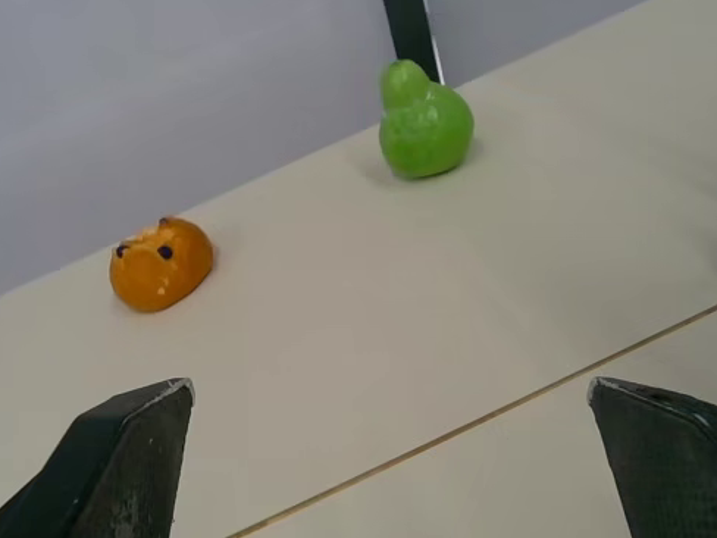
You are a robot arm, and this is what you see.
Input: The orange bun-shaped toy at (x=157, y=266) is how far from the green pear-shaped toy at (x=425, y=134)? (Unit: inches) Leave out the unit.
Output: 8.9
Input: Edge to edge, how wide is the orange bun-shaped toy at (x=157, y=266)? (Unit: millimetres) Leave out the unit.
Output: 82
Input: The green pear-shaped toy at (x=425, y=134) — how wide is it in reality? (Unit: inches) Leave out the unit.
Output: 2.8
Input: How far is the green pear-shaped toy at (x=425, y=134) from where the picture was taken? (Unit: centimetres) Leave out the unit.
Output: 43.9
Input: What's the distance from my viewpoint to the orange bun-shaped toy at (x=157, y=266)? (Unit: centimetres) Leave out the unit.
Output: 43.7
